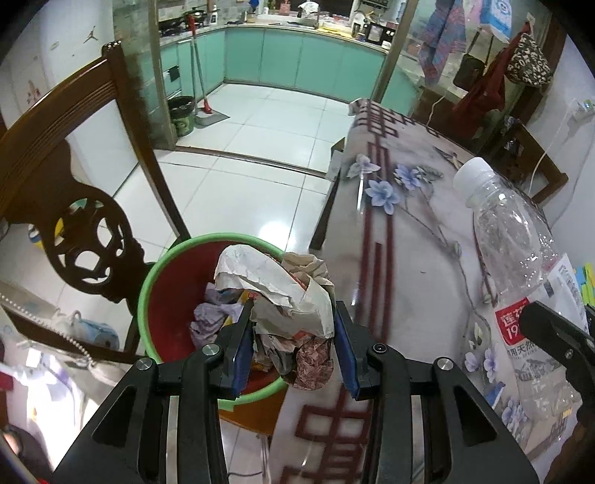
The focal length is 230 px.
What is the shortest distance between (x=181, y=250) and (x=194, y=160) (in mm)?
1284

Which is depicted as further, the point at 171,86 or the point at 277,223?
the point at 171,86

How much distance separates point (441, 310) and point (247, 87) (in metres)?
2.70

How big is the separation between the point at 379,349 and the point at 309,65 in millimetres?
2609

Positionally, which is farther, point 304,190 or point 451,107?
point 304,190

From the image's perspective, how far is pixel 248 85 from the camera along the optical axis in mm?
2099

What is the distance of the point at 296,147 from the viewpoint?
5.085 ft

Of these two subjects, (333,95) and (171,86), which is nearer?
(171,86)

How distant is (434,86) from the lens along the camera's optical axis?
748 millimetres

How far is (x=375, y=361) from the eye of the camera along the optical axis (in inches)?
2.83

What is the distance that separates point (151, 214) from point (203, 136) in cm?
76.8

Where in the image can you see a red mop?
(198, 70)

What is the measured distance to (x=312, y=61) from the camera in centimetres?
180.3

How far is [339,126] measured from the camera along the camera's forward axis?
183.4 centimetres

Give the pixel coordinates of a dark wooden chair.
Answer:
(66, 179)

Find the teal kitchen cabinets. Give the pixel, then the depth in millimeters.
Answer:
(297, 56), 1773 millimeters

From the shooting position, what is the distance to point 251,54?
1801mm

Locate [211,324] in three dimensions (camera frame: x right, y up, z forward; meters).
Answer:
(-0.160, -0.156, 0.406)

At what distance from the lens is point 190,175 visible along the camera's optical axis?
127.7 cm

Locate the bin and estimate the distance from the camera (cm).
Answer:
(174, 257), 30.7 cm

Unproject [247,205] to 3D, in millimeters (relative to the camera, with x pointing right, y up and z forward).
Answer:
(-251, 213, 1215)
